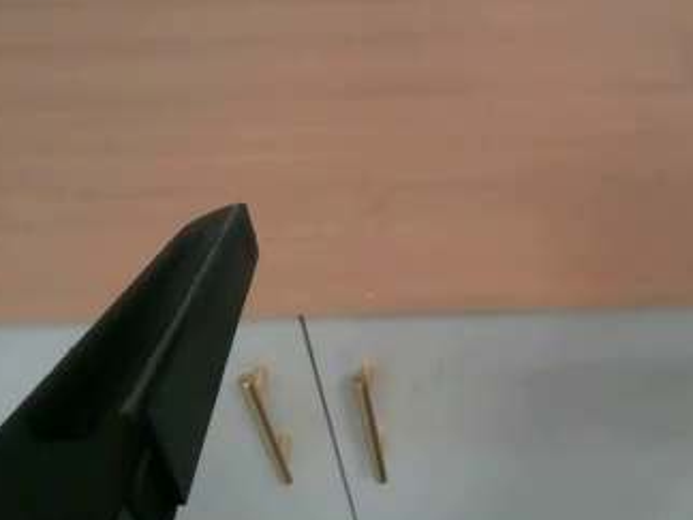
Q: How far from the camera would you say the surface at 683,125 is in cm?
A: about 51.1 cm
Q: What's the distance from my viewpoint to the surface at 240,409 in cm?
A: about 54.1 cm
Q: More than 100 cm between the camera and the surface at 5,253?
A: no
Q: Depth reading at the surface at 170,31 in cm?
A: about 72.3 cm
